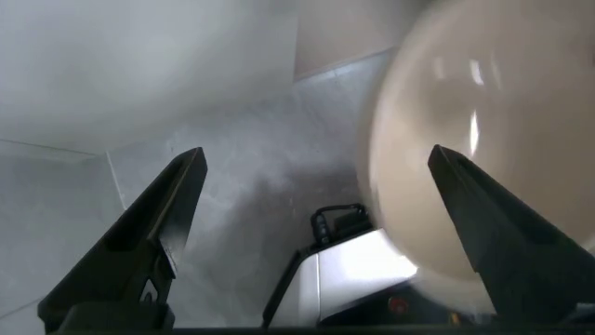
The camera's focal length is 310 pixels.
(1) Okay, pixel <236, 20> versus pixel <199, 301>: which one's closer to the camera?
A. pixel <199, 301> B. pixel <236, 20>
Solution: B.
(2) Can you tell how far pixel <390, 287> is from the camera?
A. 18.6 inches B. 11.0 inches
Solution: A.
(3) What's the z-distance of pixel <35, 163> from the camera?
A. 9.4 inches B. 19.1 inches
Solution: B.
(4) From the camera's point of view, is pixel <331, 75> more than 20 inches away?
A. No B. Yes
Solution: B.
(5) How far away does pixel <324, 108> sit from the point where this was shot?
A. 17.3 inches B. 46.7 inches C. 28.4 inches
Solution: C.
